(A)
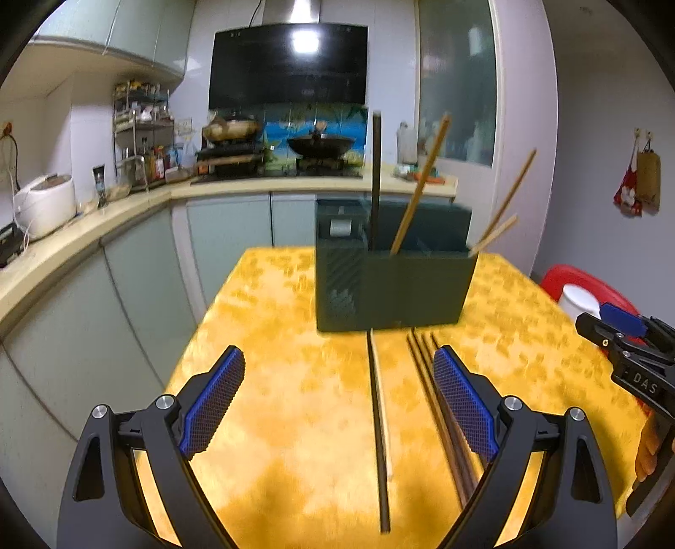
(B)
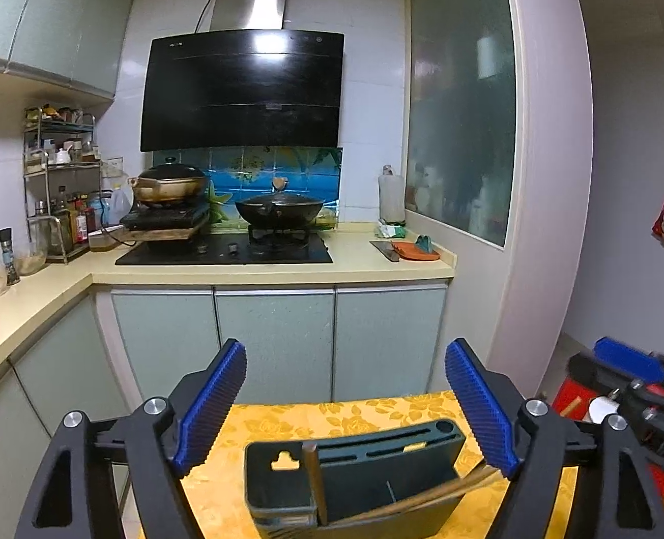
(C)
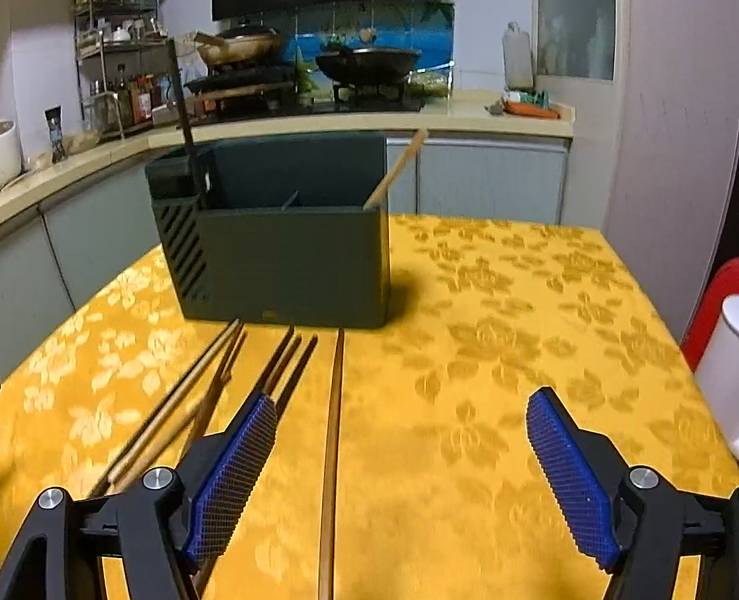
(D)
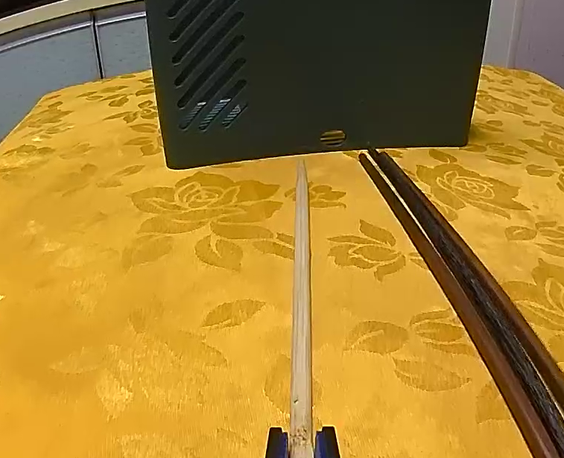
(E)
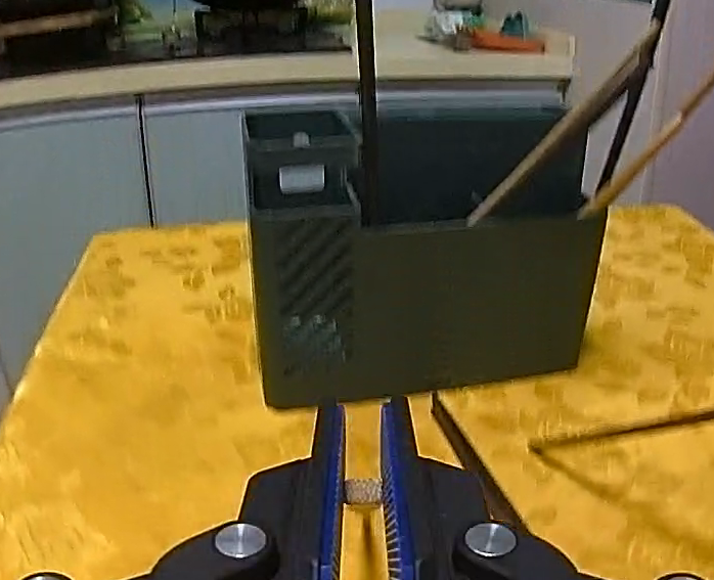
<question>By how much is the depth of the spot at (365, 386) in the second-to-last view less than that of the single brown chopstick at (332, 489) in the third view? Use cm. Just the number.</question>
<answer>8.6</answer>
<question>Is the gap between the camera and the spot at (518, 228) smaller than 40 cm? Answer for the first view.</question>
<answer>No</answer>
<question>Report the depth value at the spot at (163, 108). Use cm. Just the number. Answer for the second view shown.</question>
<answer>103.1</answer>
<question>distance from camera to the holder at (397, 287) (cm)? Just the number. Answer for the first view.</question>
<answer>30.9</answer>
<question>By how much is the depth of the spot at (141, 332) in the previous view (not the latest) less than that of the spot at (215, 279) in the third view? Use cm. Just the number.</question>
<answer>19.6</answer>
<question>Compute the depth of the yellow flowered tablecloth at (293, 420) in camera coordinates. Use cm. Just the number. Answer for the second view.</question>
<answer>48.4</answer>
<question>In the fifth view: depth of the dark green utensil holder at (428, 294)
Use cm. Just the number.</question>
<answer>35.3</answer>
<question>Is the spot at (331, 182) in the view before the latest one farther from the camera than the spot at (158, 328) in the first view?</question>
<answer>No</answer>
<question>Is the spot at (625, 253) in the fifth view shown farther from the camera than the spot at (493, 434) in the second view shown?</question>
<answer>Yes</answer>
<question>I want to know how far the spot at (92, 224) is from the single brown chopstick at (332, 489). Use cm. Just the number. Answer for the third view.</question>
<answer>100.5</answer>
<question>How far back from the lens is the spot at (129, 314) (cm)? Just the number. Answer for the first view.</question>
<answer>63.2</answer>
